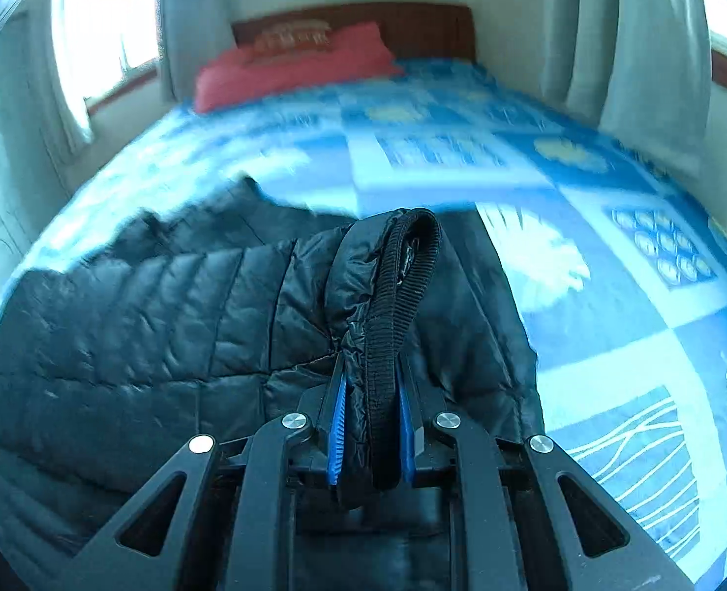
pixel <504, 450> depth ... 66 millimeters
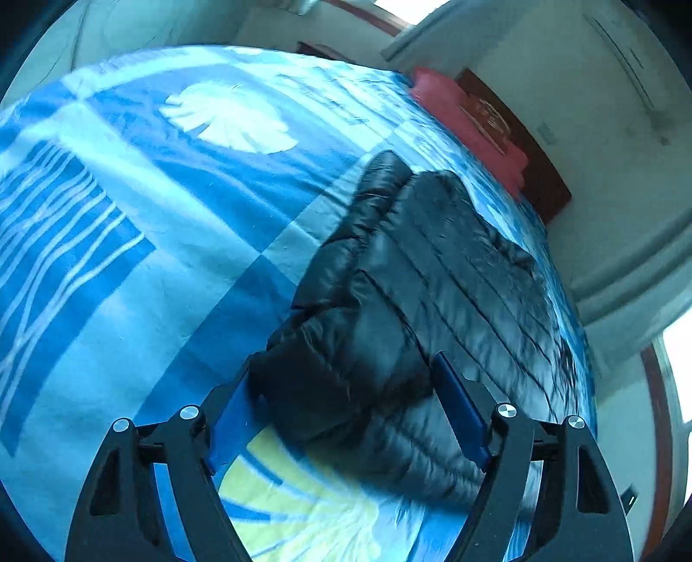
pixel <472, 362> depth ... 130 millimeters
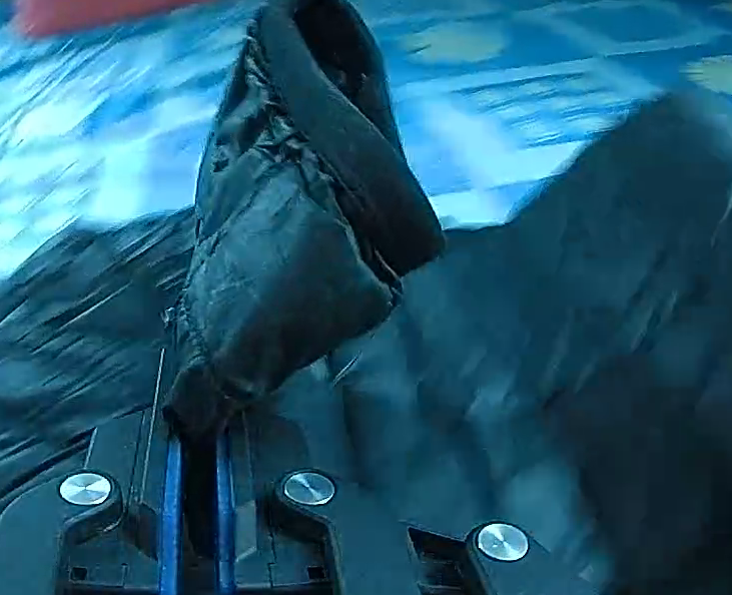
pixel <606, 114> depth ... 495 millimeters
